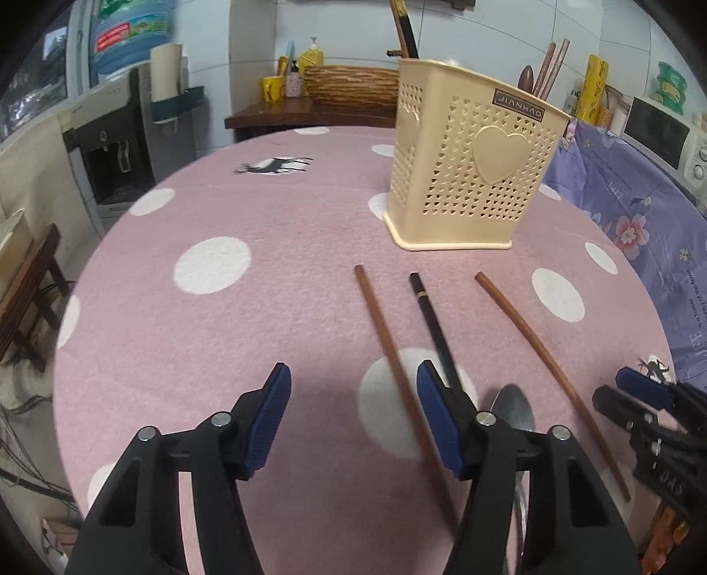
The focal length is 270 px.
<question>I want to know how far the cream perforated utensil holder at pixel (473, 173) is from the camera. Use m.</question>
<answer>0.177m</answer>
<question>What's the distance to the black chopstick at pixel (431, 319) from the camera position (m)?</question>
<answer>0.175m</answer>
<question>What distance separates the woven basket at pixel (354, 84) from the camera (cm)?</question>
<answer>57.5cm</answer>
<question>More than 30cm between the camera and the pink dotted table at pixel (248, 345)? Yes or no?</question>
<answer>No</answer>
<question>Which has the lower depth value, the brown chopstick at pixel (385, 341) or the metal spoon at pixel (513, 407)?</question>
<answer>The metal spoon</answer>
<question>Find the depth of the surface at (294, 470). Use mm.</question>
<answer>112mm</answer>
